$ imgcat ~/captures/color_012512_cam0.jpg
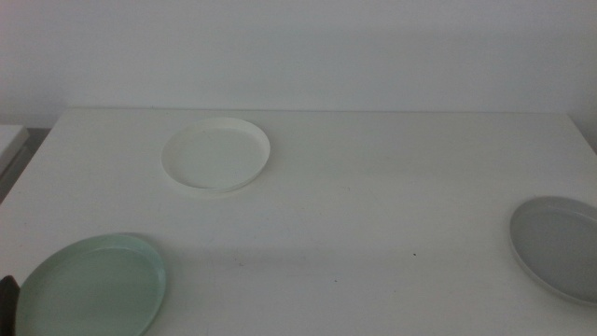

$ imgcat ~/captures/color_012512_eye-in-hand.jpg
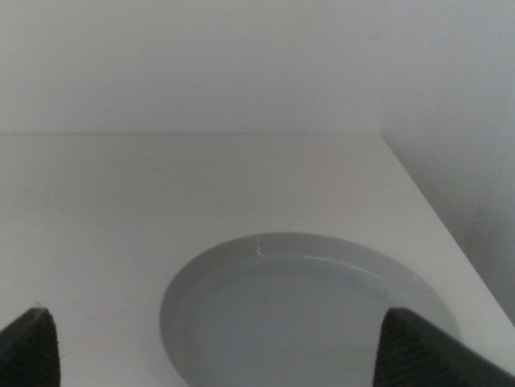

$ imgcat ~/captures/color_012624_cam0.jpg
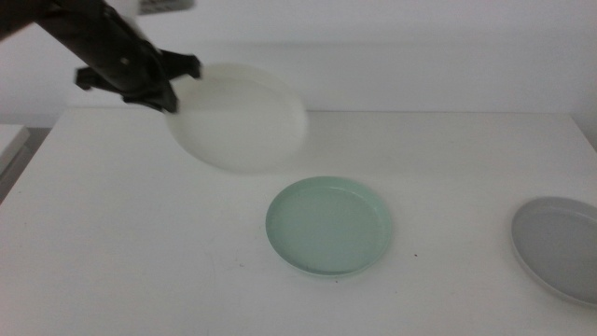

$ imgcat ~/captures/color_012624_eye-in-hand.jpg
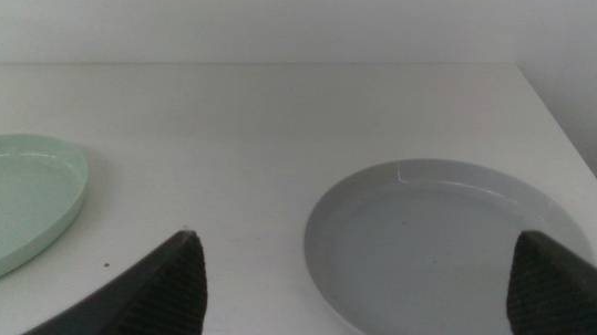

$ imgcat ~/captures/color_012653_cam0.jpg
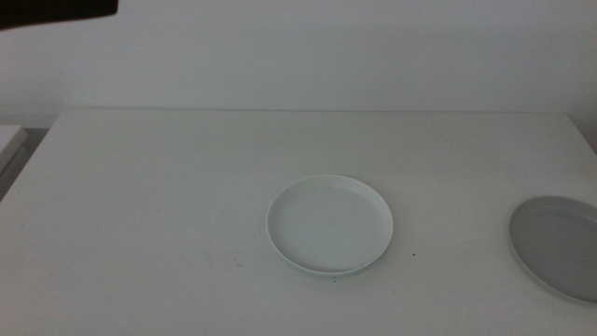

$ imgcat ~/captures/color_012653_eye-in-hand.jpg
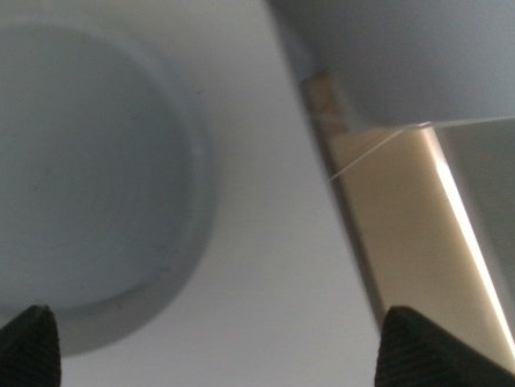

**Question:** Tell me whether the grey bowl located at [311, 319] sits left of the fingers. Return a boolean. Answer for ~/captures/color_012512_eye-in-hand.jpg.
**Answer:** False

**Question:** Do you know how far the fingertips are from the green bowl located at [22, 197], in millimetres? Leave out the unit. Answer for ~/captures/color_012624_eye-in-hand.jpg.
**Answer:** 366

